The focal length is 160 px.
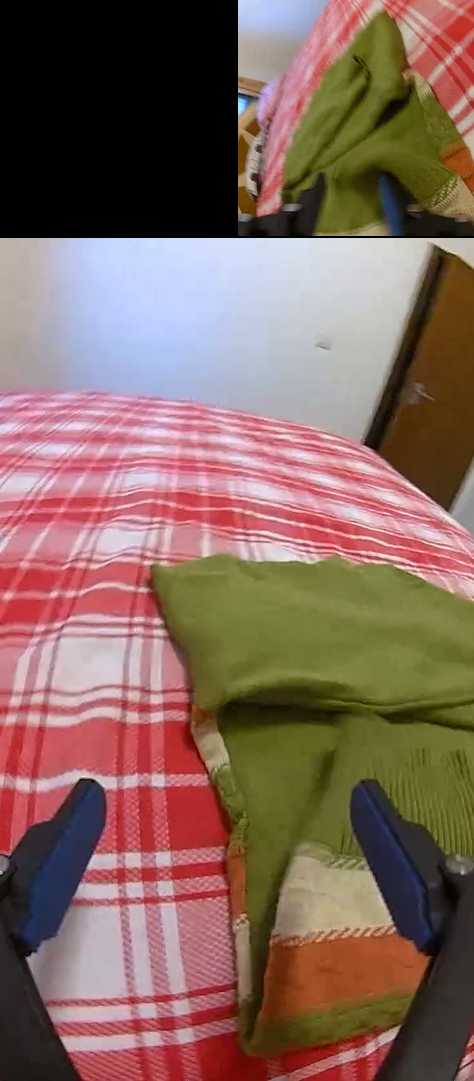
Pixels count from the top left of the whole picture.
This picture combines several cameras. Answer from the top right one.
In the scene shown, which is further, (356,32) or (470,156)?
(356,32)

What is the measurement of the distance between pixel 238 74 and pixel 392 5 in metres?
2.37

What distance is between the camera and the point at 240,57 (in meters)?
1.93

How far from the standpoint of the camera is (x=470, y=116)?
0.324ft

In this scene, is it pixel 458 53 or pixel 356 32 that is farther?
pixel 356 32

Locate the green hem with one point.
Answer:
(371,153)

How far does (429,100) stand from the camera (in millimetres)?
130

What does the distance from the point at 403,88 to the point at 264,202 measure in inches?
43.55

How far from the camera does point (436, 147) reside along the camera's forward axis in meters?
0.11

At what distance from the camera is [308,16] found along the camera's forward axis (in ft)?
5.96

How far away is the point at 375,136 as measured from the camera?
0.15m

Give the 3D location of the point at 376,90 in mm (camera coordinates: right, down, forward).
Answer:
(23, -31, 178)

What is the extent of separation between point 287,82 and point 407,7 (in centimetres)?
118.5

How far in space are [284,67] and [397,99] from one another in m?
2.59

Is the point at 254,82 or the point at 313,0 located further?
the point at 254,82

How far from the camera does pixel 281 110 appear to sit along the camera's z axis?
99.4 cm

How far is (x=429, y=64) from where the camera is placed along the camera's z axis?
0.475ft

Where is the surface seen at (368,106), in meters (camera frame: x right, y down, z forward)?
(0.014, -0.014, 0.185)
